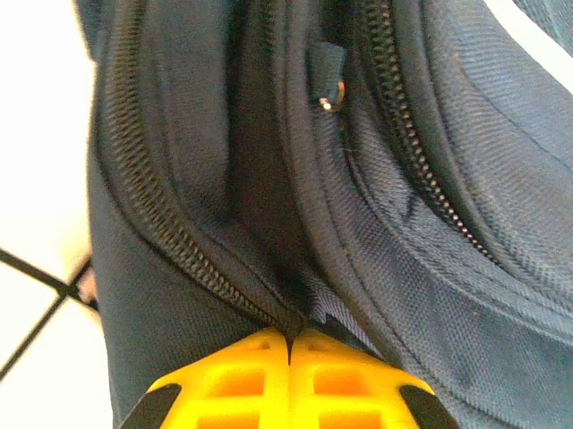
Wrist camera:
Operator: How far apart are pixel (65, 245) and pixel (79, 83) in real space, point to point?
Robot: roughly 5.8 centimetres
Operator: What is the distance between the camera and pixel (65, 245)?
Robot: roughly 12.1 centimetres
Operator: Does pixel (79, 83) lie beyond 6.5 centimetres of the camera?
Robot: yes
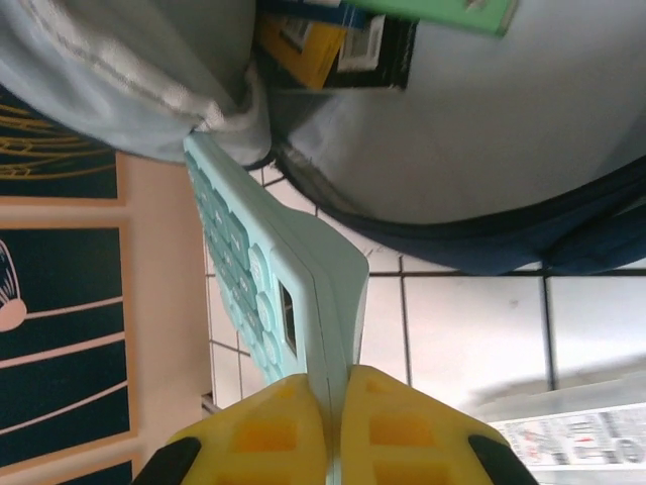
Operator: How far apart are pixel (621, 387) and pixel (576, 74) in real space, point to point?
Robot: roughly 13.7 centimetres
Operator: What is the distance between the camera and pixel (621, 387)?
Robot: roughly 17.2 centimetres
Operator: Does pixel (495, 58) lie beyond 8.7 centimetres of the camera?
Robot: yes
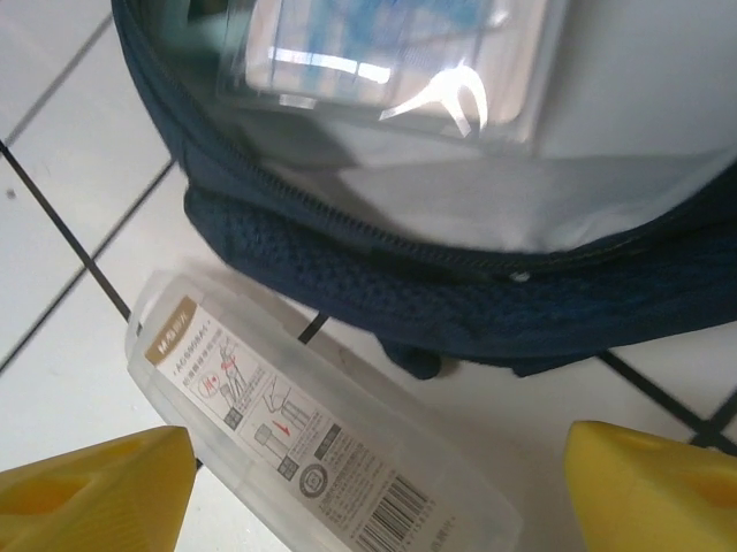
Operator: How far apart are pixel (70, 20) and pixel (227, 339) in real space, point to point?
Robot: roughly 21.7 centimetres
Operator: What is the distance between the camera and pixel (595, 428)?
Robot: roughly 8.4 centimetres
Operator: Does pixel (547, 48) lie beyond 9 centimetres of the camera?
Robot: yes
